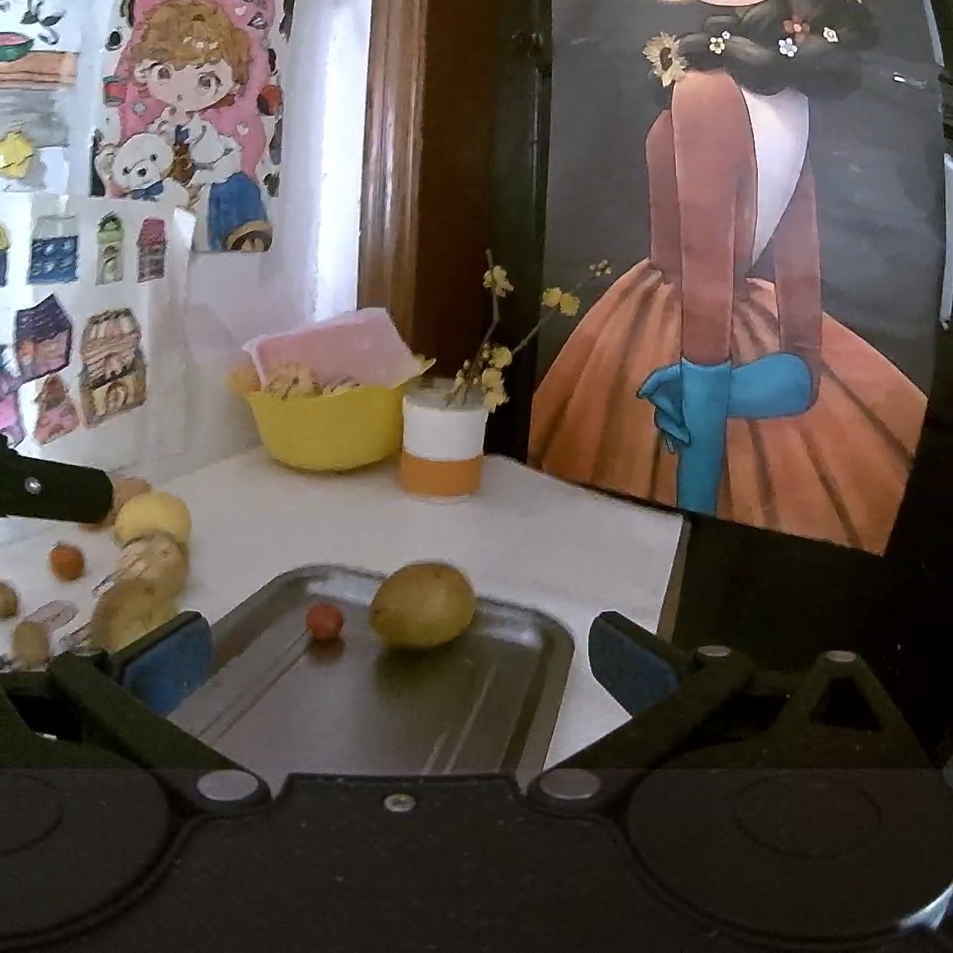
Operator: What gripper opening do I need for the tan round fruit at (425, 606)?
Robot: 6.3 cm wide.
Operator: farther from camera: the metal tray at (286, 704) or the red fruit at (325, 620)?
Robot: The red fruit is the more distant one.
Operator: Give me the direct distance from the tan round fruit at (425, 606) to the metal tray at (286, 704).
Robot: Somewhere around 9.6 cm.
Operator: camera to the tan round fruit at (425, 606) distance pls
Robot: It's about 32.6 cm away.
